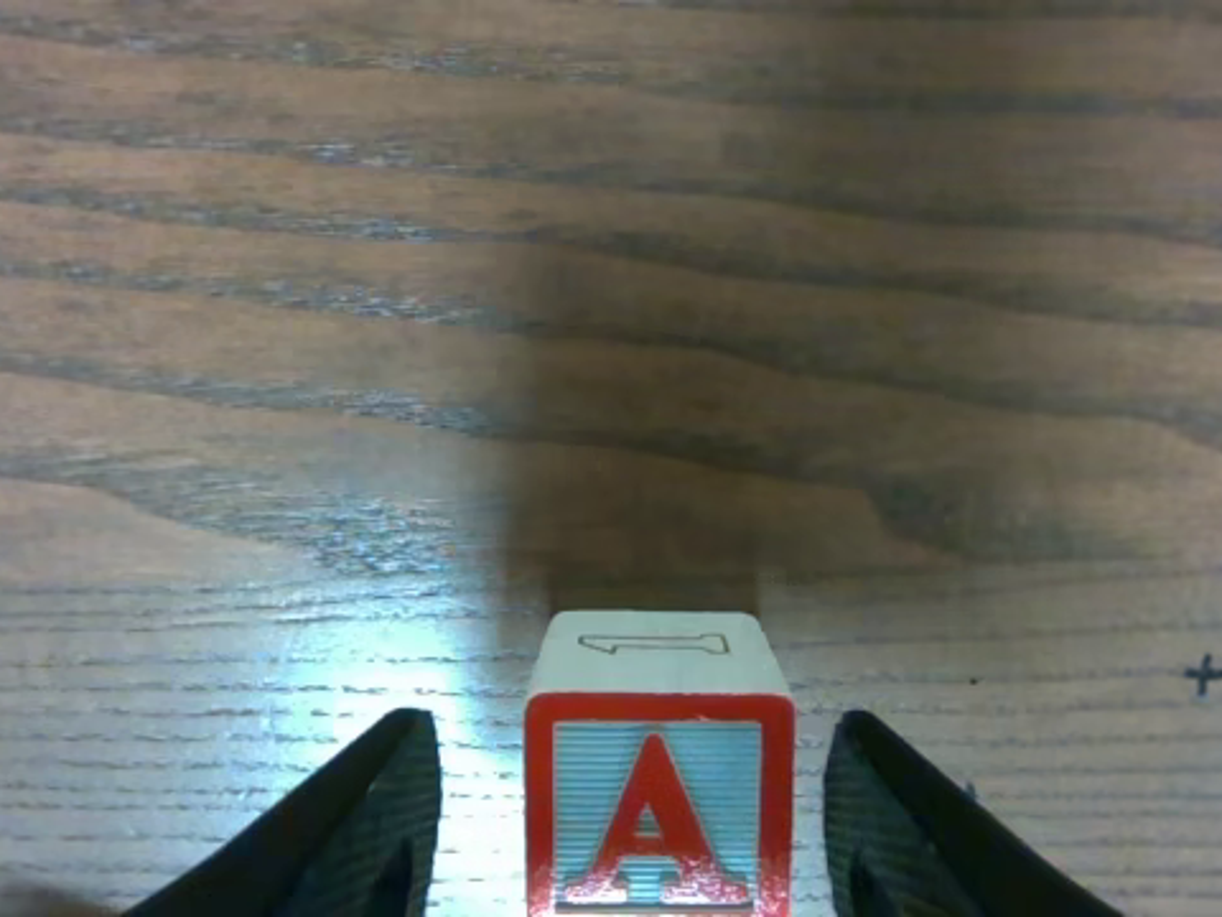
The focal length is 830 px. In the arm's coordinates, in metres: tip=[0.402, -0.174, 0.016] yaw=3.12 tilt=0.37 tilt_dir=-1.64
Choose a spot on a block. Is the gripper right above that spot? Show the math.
Block: at (658, 796)
Spot straight below the gripper: (615, 751)
Offset right in the image ≈ 0.005 m
Offset up in the image ≈ -0.003 m
Image right, in the arm's axes = (cos(yaw), sin(yaw)) = (cos(3.12), sin(3.12)) = (-1.000, 0.022)
Image up, in the arm's axes = (-sin(yaw), cos(yaw)) = (-0.022, -1.000)
Move = offset right · image right + offset up · image up = 0.005 · (-1.000, 0.022) + (-0.003) · (-0.022, -1.000) = (-0.005, 0.003) m
Goal = tip + move = (0.402, -0.174) + (-0.005, 0.003) = (0.397, -0.171) m
Distance to move = √((-0.005)² + 0.003²) = 0.006 m
Lined up (within 0.02 m)? 0.006 < 0.02, so yes
